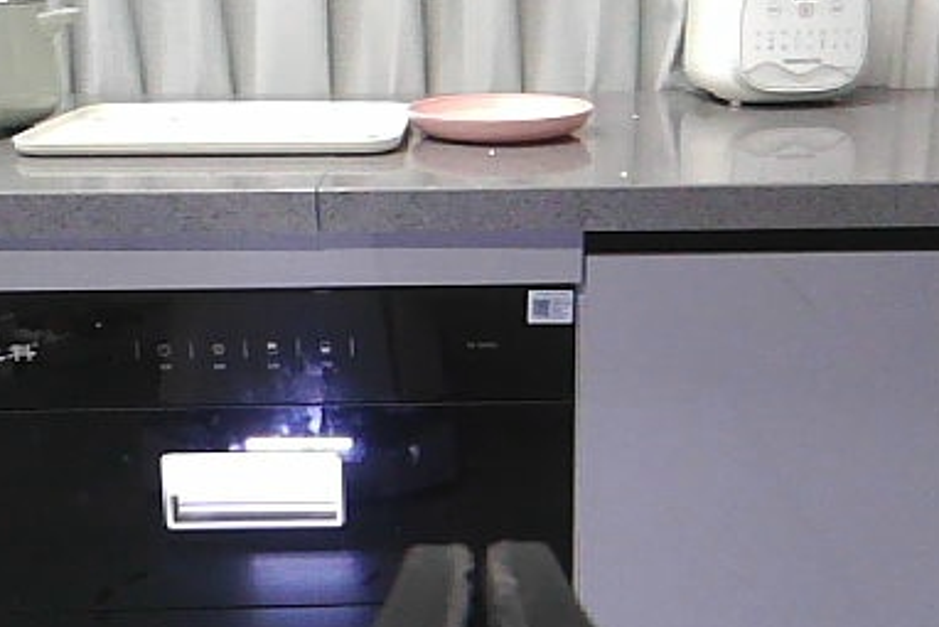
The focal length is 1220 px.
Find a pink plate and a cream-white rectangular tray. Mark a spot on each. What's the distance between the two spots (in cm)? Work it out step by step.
Pink plate: pixel (451, 116), depth ≈ 121.9 cm
Cream-white rectangular tray: pixel (271, 124), depth ≈ 131.2 cm
Gap across the image ≈ 19.6 cm
Depth gap = 131.2 − 121.9 = 9.3 cm
Total distance = √(gap across the image² + depth gap²) = √(19.6² + 9.3²) = 21.7 cm
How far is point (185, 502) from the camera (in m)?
1.13
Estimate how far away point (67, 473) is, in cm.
111.7
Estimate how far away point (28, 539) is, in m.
1.14
